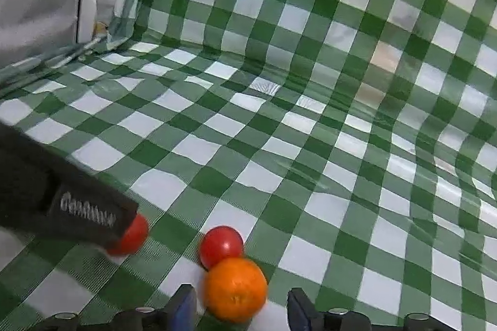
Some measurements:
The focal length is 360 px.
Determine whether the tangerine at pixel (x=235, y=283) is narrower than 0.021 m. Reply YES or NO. NO
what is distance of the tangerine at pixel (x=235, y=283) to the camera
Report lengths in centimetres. 20.3 cm
